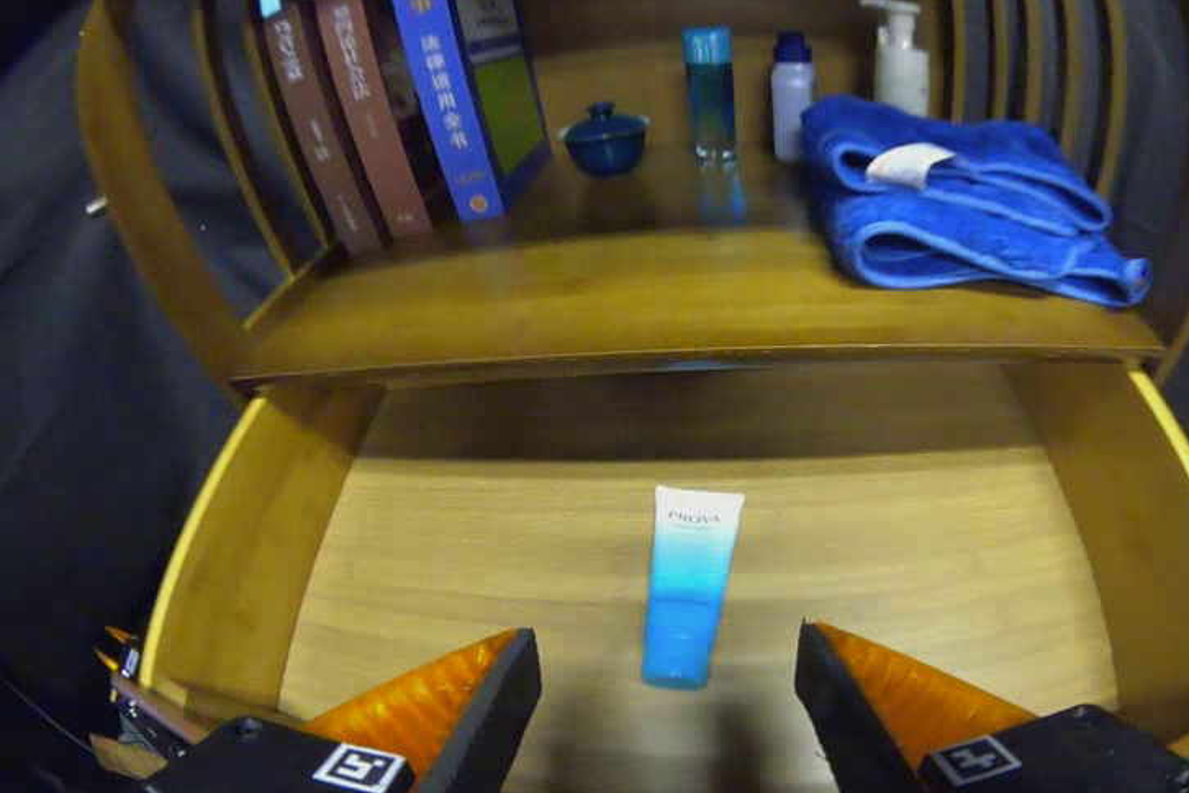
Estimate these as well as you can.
What width must the gripper clear to close on the blue-and-white squeeze tube? [centimetres]

3.9cm.

I want to know how far the pulled-out wooden drawer is from the camera. [centimetres]

24.1cm.

